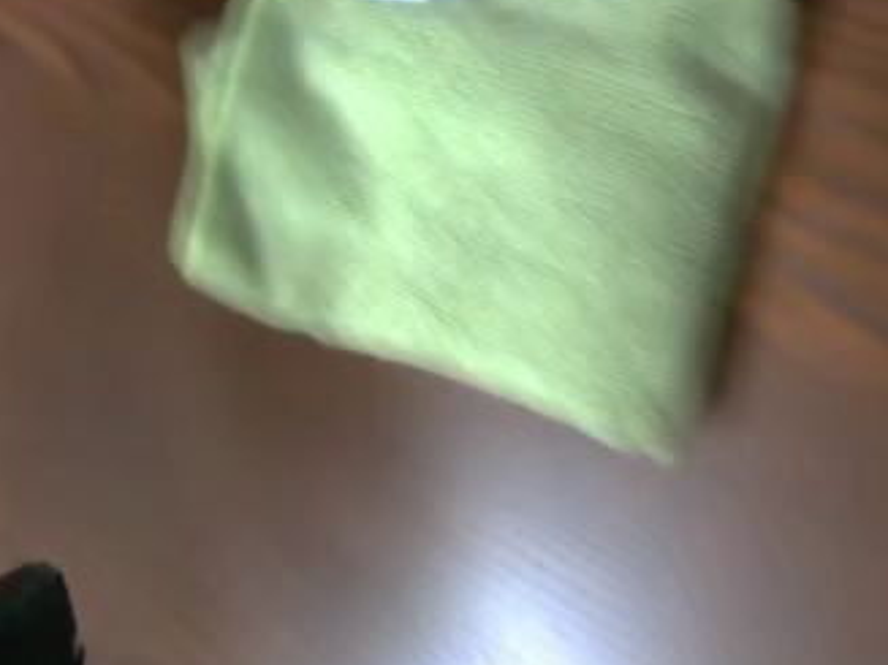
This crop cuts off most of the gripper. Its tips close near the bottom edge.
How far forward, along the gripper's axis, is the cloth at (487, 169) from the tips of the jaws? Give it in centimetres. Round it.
14cm
